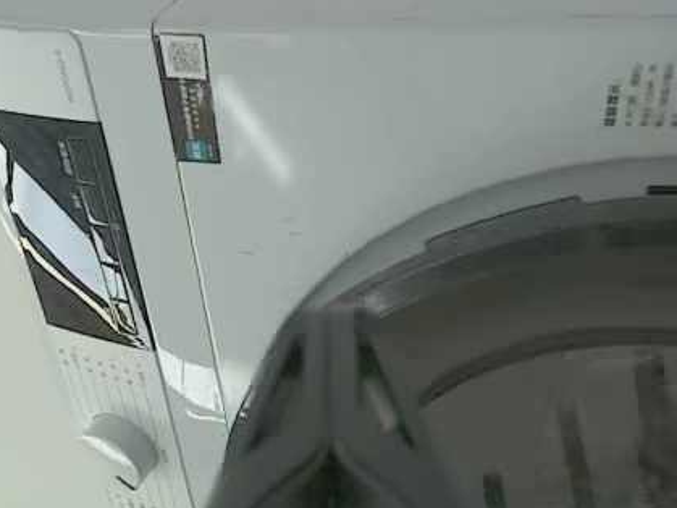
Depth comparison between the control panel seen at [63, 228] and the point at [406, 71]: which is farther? control panel seen at [63, 228]
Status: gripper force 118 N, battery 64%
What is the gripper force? 118 N
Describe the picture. A gripper is held in front of a white front-loading washing machine, seen tilted on its side, with its round door and controls in view.
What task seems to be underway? Operating a washing machine
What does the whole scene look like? The front of a white washing machine fills the view, turned sideways. A dark, shiny display and a round knob are on the left, and a large round grey door is on the right. A blurry grey gripper reaches in from the bottom, and a label with a QR code is near the top.
